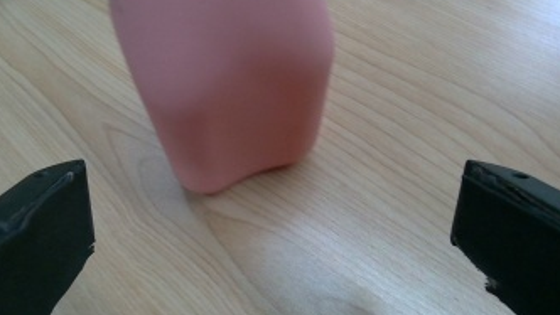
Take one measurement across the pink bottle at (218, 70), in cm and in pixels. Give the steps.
Real size ≈ 6.3 cm
Edges: (130, 70), (329, 70)
Size in pixels = 329 - 130 = 199 px
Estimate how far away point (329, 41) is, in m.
0.114
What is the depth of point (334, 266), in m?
0.143
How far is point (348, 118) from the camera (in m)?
0.181
